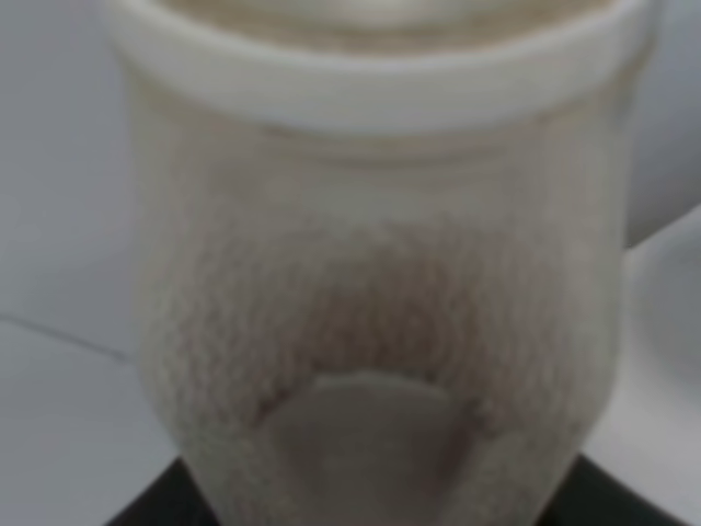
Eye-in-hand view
distance from camera to pixel [84, 260]?
9.5 in

How much depth separates pixel [662, 400] from pixel [670, 170]?
1.2 in

Looking at this photo, would you say pixel [31, 424] is nearer to the camera than pixel [696, 357]? (Y/N)
N

Verify: pixel [674, 456] has smaller depth from the camera than pixel [112, 476]. (Y/N)
Y

How distant is pixel [84, 260] from pixel [662, 400]?
7.6 in

Distance between pixel [696, 357] and pixel [670, 170] please
2.4 in

